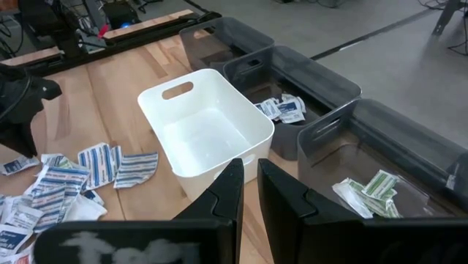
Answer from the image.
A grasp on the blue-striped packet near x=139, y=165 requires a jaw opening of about 58 millimeters.
